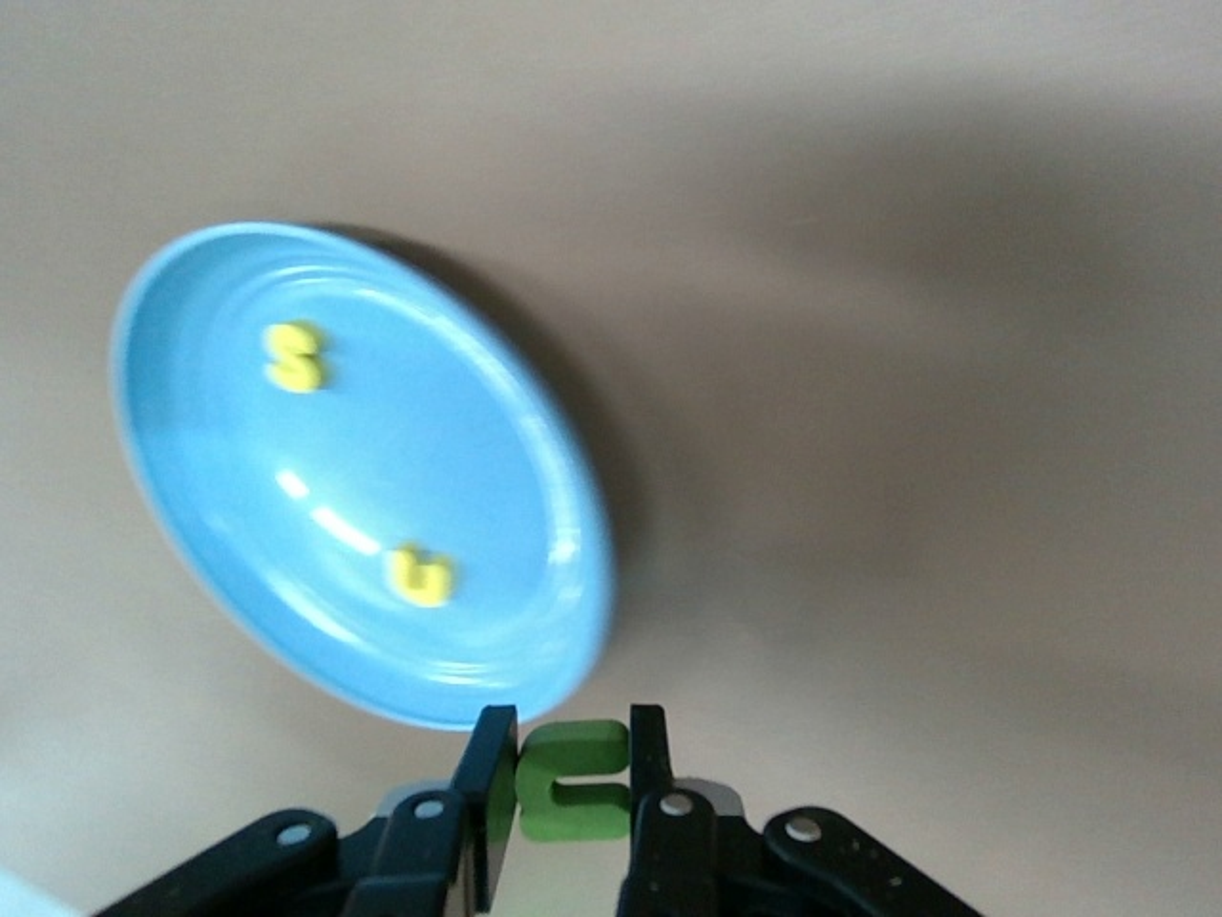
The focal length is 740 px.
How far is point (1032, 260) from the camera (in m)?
0.165
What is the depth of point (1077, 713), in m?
0.215
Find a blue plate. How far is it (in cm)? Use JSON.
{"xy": [354, 459], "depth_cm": 26.8}
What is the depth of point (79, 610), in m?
0.414
